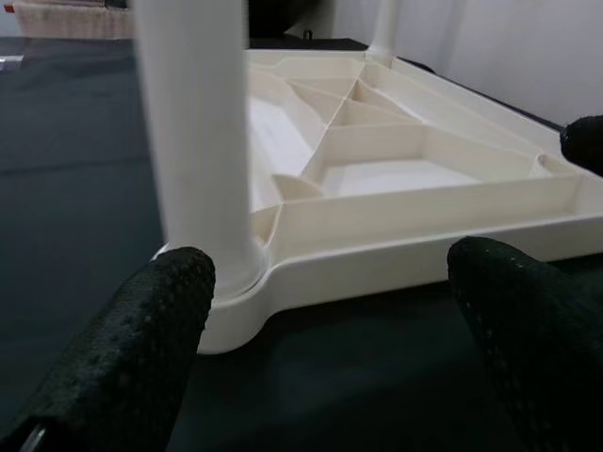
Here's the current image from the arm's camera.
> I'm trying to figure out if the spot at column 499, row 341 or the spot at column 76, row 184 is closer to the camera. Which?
The spot at column 499, row 341.
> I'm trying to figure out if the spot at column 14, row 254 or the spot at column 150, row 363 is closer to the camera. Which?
The spot at column 150, row 363.
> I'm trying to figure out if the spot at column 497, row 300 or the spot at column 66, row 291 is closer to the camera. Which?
The spot at column 497, row 300.
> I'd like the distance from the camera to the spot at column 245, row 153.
5.6 inches.
